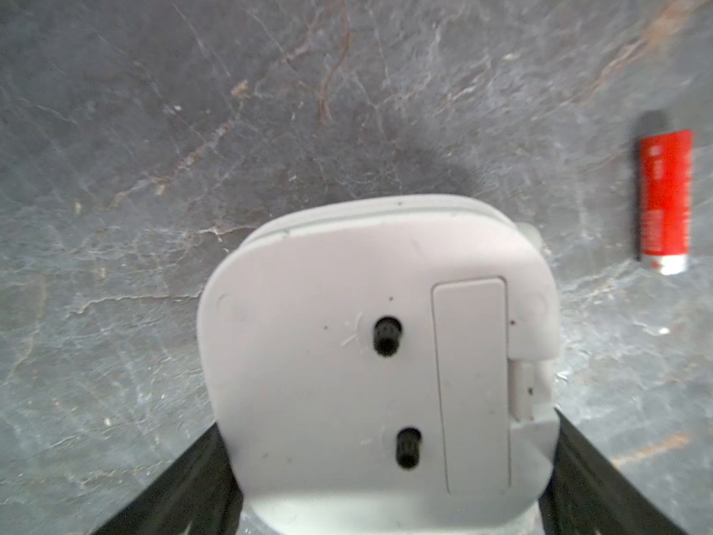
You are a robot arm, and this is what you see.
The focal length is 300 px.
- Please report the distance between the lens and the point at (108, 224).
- 127 mm
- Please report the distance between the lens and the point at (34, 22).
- 111 mm
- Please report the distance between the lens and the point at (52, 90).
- 116 mm
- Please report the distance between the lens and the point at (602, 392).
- 127 mm
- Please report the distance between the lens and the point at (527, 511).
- 61 mm
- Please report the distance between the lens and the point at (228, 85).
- 110 mm
